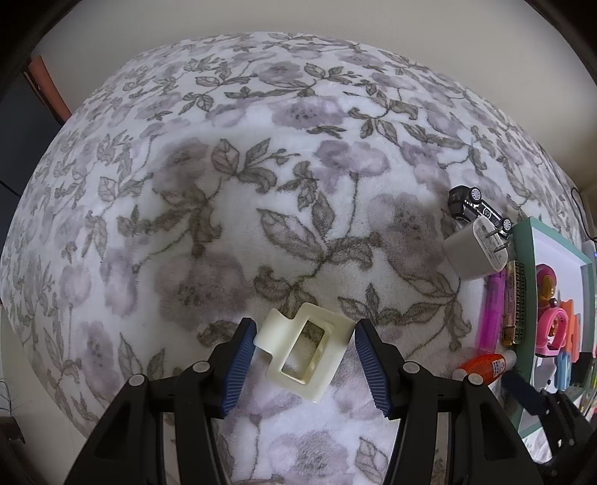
The cream hair clip near (304,352) appears at a camera distance of 12.3 cm.
Pixel (176,160) appears at a camera distance of 17.8 cm.
The floral blanket near (231,193) appears at a camera distance of 17.0 cm.
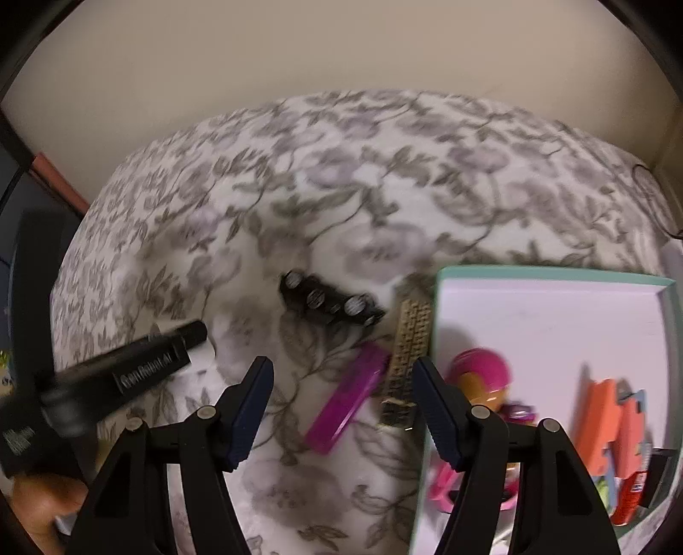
The gold patterned bar near (406,363) appears at a camera distance of 15.0 cm.
The teal-rimmed box near (554,274) appears at a camera distance of 13.7 cm.
Pixel (235,397) appears at a camera distance of 8.1 cm.
